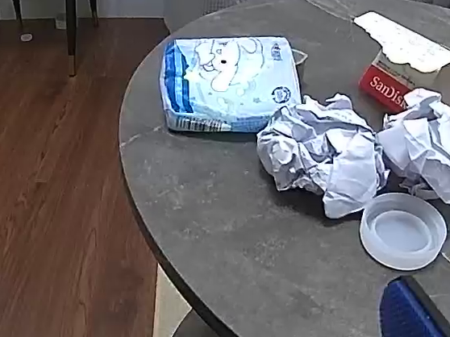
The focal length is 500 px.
Given a 20cm finger opening, is the blue tissue pack narrow enough?
A. Yes
B. No
A
Given the blue tissue pack, is the paper @ (325, 150) left or right of it in the image?
A. left
B. right
B
With the blue tissue pack as the fixed target, is the paper @ (325, 150) moved down or up in the image?
A. down
B. up
B
